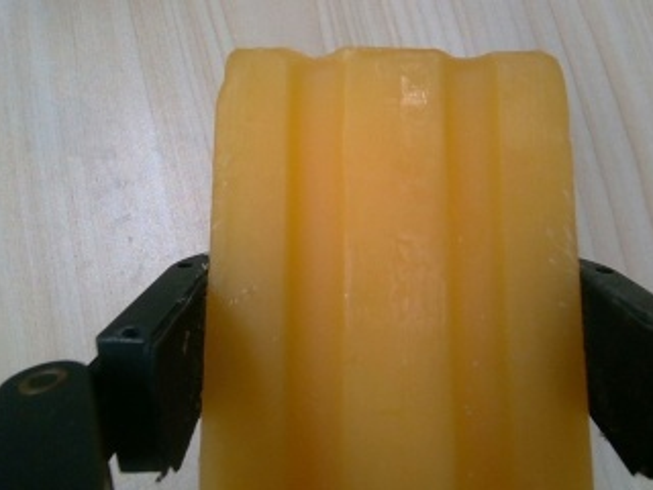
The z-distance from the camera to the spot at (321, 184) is 8 centimeters.
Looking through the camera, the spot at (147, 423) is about 7 centimeters away.
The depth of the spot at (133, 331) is 7 centimeters.
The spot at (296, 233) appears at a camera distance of 8 centimeters.
